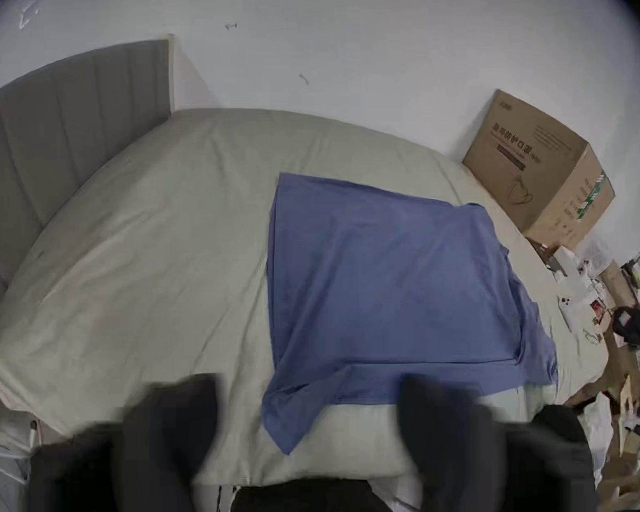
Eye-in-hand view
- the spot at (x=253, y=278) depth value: 309 mm
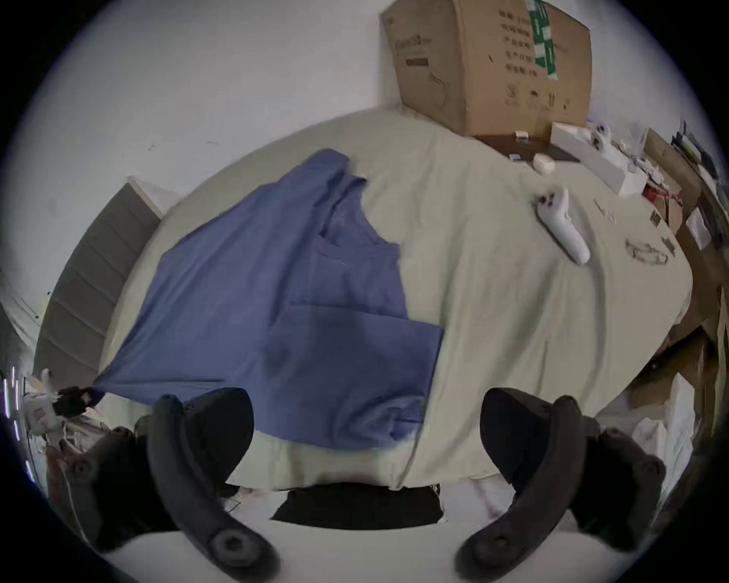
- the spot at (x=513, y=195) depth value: 269 mm
